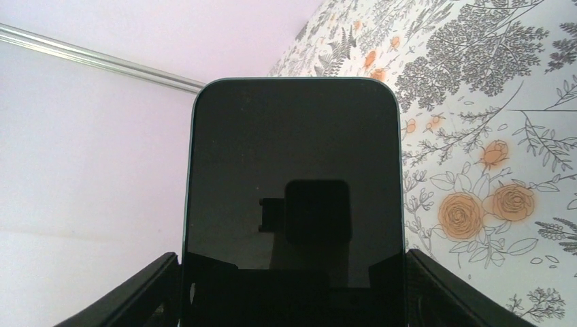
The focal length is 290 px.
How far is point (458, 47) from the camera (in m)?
0.270
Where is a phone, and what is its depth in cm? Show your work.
Location: (295, 161)
Edge pixels: (187, 202), (402, 201)
Span in the image = √((402 - 187)² + (202 - 201)²) = 215 px
Physical span ≈ 7.0 cm
Depth = focal length · physical span / span in the image = 290 · 7.0 / 215 = 9.4 cm
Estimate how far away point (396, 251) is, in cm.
9.3
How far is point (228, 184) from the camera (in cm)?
9.6
